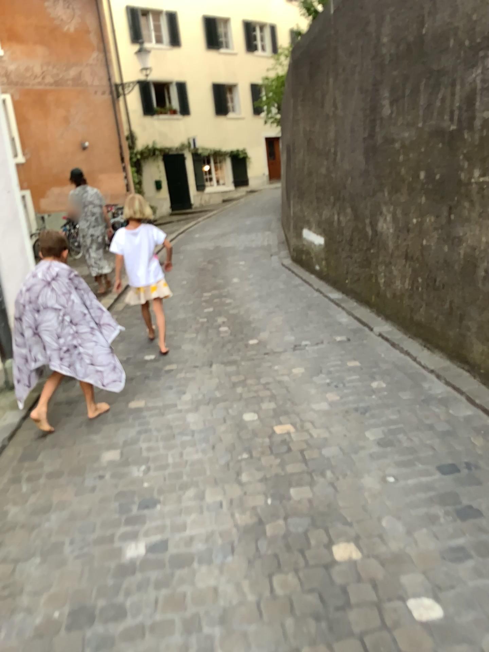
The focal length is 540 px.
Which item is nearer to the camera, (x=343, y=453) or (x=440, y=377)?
(x=343, y=453)

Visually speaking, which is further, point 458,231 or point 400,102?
point 400,102

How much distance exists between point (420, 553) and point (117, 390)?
6.05ft

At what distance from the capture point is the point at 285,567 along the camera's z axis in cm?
195

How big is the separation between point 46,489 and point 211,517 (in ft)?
2.82

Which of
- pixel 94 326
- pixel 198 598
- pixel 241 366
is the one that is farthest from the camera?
pixel 241 366

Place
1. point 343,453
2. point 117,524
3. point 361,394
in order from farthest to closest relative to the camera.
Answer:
point 361,394 → point 343,453 → point 117,524

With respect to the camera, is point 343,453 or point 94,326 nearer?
point 343,453

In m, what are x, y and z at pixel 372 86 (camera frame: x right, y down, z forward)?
(1.06, -1.99, 4.52)

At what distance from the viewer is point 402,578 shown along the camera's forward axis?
1.86 meters

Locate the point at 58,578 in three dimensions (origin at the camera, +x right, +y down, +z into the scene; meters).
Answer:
(-0.69, 0.93, 1.98)

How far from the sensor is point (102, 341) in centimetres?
306

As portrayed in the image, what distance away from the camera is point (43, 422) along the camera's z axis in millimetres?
3076

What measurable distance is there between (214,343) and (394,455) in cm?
215

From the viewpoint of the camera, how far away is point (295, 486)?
2.43m

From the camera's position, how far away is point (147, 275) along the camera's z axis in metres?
4.26

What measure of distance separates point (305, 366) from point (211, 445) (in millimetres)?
1207

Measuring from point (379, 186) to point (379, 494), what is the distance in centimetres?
293

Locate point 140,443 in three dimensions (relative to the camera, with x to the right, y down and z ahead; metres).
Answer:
(-0.57, 0.65, 2.93)

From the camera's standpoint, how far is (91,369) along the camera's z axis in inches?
118

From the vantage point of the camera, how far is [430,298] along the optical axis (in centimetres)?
377

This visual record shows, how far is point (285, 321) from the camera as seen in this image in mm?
4910

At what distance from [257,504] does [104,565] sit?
665 mm
